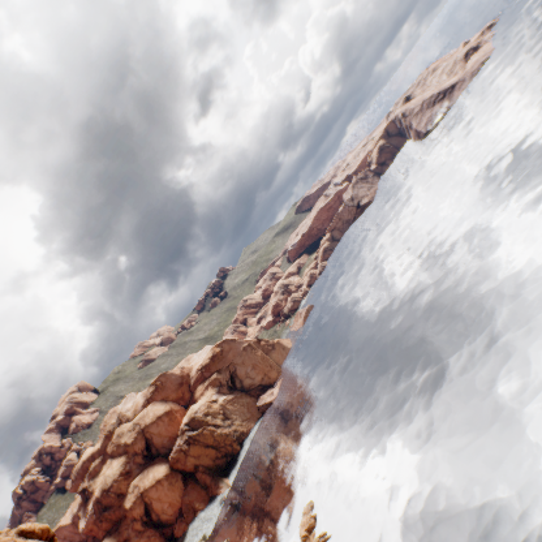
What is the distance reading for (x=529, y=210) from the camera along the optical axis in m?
58.2

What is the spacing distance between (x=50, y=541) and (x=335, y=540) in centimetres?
3347

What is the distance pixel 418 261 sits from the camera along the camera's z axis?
3164 inches

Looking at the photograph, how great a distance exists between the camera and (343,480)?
2147 inches

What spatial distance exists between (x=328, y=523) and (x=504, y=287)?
3640 cm

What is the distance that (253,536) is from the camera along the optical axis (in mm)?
66673

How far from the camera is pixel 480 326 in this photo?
50832 millimetres

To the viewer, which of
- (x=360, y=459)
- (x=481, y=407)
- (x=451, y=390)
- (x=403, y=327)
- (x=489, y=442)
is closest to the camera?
(x=489, y=442)

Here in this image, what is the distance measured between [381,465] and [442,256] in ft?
125

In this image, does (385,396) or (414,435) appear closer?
(414,435)

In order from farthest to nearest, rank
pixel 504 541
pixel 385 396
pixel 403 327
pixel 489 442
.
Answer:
pixel 403 327 > pixel 385 396 > pixel 489 442 > pixel 504 541

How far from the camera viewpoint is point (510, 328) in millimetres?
45942

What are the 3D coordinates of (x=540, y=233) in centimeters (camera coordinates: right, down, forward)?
(3241, -413, 5259)

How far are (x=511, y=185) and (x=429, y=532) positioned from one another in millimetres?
52574

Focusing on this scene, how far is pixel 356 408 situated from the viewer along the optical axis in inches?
2534

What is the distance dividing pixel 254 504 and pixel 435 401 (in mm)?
44174

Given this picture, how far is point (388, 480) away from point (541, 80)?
263ft

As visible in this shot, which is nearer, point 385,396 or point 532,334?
point 532,334

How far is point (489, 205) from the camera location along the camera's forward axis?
228 ft

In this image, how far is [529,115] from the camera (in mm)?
78782

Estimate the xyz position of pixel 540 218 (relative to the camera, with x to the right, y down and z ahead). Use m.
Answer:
(33.69, -6.26, 54.83)

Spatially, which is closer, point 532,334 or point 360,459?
point 532,334

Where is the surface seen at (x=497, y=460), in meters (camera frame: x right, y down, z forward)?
(19.62, 16.71, 36.13)
